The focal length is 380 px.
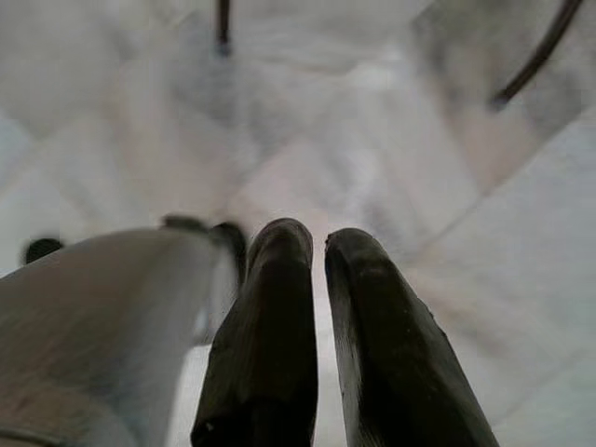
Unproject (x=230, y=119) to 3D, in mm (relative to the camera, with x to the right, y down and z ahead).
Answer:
(-107, -161, 609)

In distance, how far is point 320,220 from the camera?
621mm

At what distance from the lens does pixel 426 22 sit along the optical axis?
61.5cm

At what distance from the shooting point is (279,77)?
609 millimetres

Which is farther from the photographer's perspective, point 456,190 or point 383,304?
point 456,190

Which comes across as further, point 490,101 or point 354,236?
point 490,101

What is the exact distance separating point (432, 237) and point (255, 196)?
0.304 metres

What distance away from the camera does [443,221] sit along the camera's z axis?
0.630m

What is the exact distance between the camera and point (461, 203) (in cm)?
63.0

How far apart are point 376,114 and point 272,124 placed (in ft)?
0.567

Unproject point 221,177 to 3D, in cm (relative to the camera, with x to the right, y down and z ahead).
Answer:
(-12.2, -6.8, 61.2)

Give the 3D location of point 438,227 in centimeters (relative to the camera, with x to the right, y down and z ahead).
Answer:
(23.9, 1.5, 63.0)

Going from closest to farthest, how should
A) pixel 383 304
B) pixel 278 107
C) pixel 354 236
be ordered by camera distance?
1. pixel 383 304
2. pixel 354 236
3. pixel 278 107

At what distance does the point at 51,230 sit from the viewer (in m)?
0.611

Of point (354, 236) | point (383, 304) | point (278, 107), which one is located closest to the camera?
point (383, 304)

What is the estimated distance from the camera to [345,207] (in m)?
0.622

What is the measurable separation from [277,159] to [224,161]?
0.086 meters

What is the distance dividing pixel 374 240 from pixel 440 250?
0.592 meters

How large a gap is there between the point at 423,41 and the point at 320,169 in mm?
270

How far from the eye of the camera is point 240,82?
0.607m

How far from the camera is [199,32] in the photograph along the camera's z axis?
60.2 cm

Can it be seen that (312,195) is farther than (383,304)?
Yes

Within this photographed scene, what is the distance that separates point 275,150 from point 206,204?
14.3cm
